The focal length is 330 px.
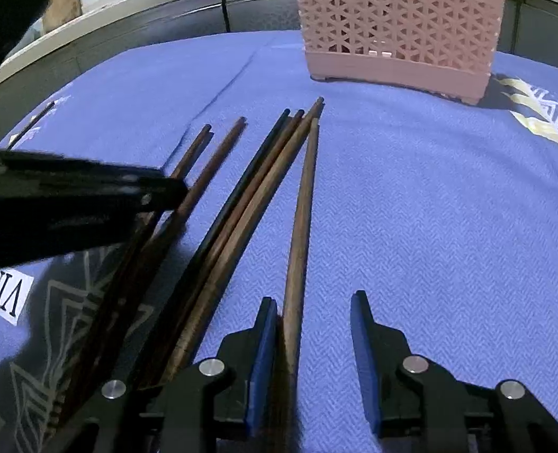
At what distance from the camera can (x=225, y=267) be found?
0.15m

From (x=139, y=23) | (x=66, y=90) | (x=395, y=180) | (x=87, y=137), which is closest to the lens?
(x=395, y=180)

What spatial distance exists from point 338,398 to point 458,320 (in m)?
0.06

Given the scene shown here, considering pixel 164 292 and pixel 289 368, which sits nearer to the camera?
pixel 289 368

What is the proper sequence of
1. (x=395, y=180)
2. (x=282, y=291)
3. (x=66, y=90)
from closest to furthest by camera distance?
1. (x=282, y=291)
2. (x=395, y=180)
3. (x=66, y=90)

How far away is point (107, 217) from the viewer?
10.5cm

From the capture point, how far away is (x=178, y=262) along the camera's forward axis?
0.16 metres

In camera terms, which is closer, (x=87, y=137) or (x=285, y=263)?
(x=285, y=263)

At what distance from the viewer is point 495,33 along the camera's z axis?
0.537ft

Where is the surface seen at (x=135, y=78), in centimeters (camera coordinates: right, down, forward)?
(-19.4, -19.3, 36.9)

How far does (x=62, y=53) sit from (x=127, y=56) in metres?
0.30

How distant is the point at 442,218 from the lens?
0.15 m

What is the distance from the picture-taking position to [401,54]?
8.41 inches

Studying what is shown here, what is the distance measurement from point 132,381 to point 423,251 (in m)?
0.14

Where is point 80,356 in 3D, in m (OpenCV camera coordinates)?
(-0.097, 0.062, 0.126)

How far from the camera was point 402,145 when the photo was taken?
18.8 cm

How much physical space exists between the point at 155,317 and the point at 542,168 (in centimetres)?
24.2

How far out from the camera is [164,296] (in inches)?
5.80

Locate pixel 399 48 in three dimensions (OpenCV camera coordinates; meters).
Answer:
(0.089, -0.137, 0.210)

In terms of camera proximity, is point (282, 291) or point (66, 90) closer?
point (282, 291)

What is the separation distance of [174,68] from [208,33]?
34.6 cm

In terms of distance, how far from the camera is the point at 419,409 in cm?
6.3

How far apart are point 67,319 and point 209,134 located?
0.16 m
